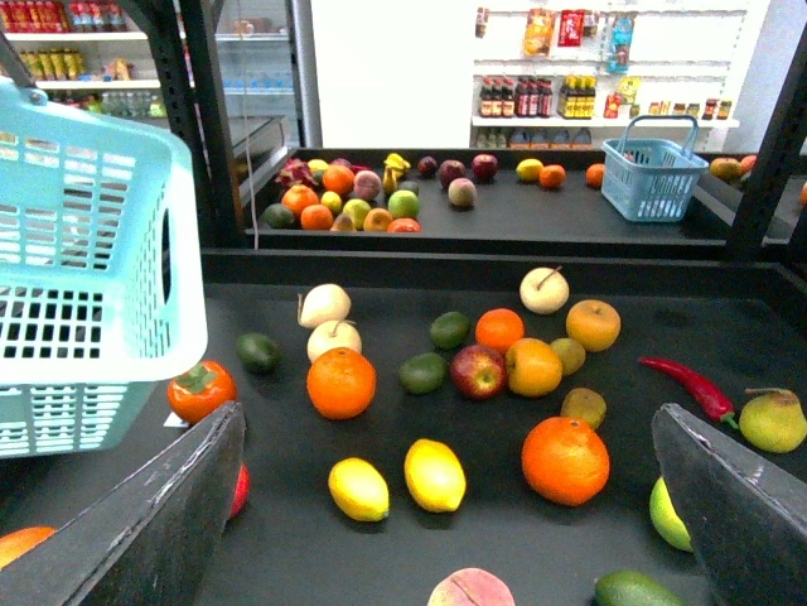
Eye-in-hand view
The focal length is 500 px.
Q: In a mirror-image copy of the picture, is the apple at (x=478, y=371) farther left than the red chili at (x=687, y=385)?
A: no
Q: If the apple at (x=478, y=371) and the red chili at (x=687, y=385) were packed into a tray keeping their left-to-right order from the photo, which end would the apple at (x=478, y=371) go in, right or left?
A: left
